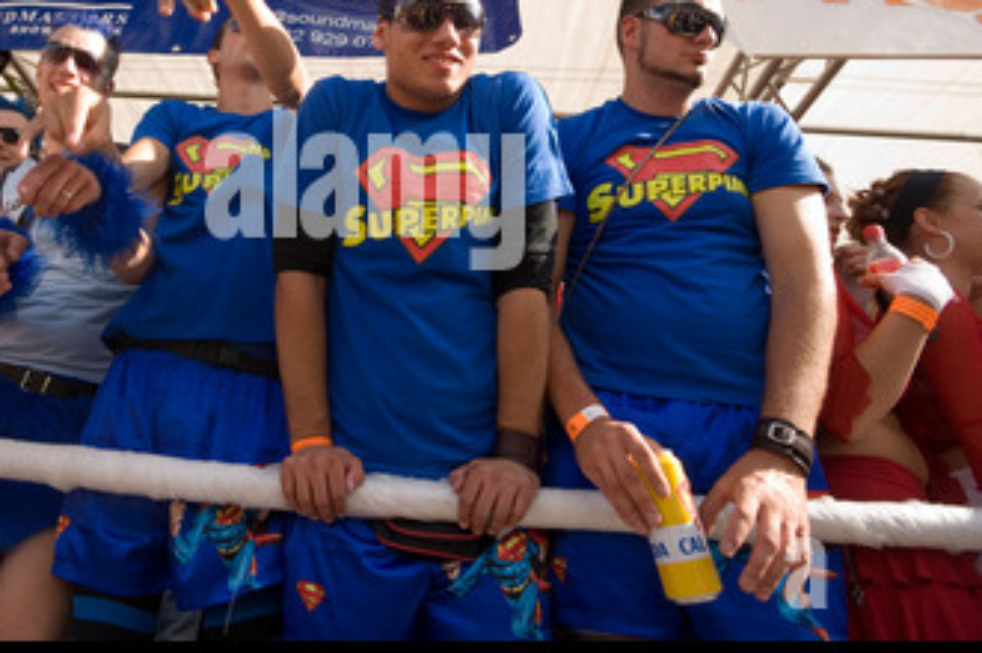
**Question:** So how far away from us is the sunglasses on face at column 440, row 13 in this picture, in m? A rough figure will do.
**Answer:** roughly 1.5 m

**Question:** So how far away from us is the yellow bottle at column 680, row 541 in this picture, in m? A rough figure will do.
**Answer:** roughly 1.1 m

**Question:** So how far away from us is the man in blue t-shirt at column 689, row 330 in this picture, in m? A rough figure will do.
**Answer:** roughly 1.4 m

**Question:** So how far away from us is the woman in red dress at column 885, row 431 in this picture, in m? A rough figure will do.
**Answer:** roughly 1.5 m

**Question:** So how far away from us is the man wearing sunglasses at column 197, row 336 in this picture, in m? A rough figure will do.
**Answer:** roughly 1.5 m

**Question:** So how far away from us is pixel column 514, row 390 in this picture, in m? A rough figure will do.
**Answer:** roughly 1.3 m

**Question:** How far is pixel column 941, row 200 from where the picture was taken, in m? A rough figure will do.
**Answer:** roughly 1.9 m

